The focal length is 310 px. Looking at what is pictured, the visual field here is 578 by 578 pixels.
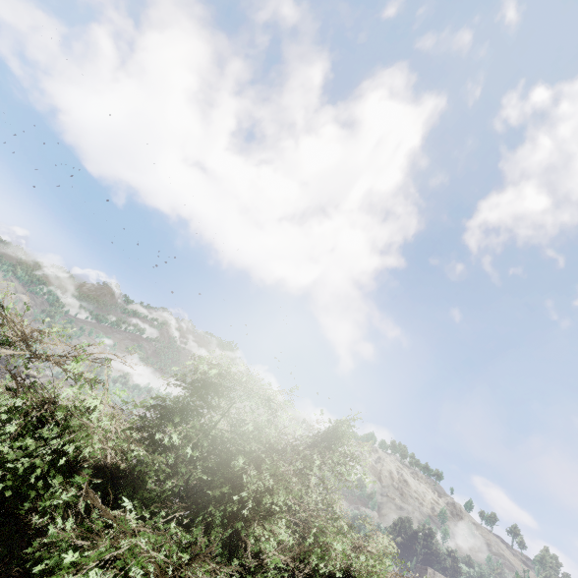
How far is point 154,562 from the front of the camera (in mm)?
2757

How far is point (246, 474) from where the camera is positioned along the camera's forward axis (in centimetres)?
402

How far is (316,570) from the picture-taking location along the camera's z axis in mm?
4364

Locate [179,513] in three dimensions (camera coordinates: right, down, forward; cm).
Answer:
(-144, 295, 401)

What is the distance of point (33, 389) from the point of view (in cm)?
420

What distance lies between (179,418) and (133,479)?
164 centimetres

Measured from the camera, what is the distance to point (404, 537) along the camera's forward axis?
69.0m

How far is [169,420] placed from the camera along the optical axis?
13.3 ft

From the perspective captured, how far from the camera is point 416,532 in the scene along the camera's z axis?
68.8 metres

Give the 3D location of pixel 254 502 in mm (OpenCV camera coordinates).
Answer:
(-446, 2718, 3895)

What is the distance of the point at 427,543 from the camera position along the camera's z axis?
220ft

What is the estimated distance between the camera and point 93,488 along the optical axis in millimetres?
5154

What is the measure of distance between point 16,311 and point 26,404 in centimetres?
113

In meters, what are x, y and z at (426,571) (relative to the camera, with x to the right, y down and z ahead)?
(17.22, 35.65, 38.49)
